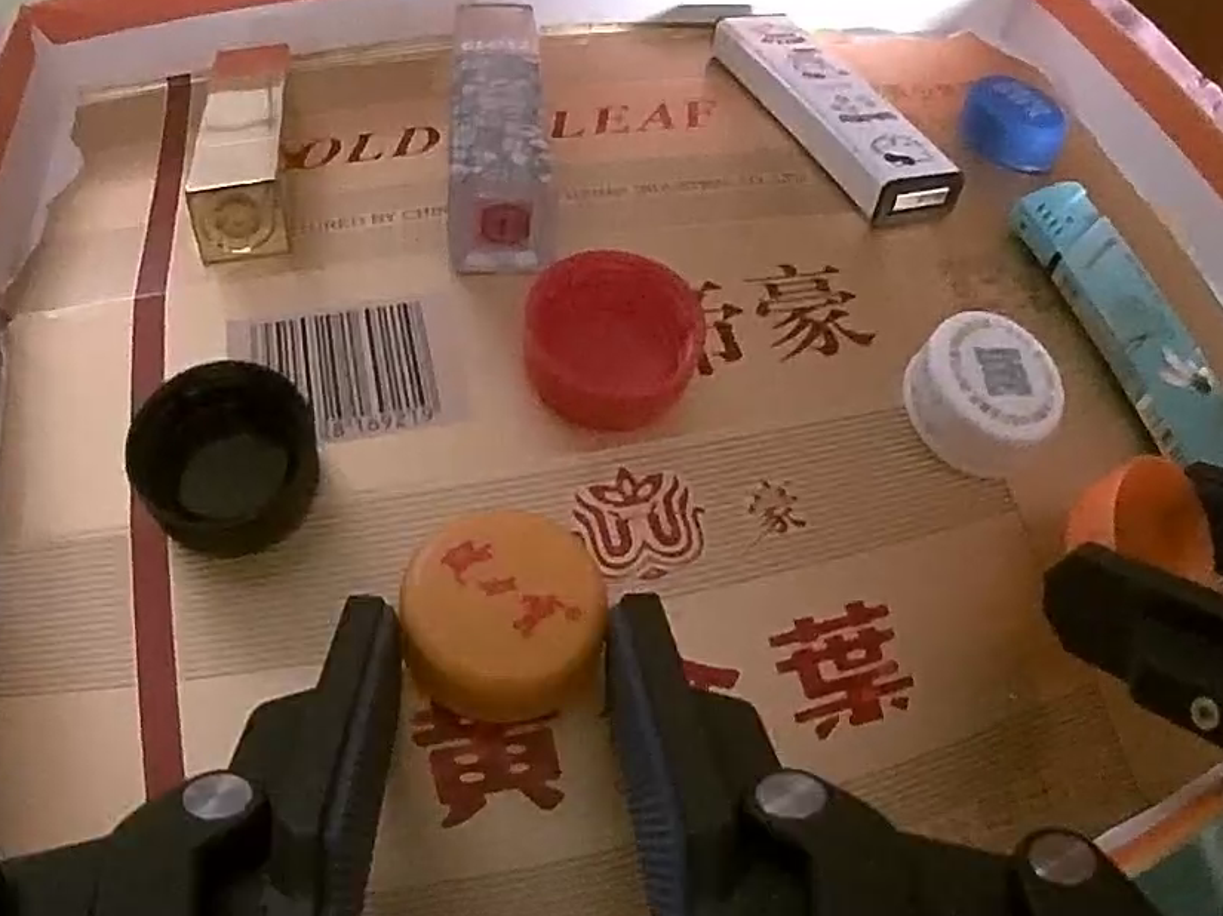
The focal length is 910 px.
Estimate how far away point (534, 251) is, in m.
0.17
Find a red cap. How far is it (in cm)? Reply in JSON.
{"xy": [611, 335], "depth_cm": 15.0}
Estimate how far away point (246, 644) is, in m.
0.13
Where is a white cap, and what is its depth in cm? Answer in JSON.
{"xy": [983, 390], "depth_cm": 14.4}
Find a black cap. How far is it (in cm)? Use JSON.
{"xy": [220, 457], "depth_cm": 14.0}
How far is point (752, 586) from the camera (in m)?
0.14
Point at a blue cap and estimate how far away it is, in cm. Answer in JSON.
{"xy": [1010, 126], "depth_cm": 20.1}
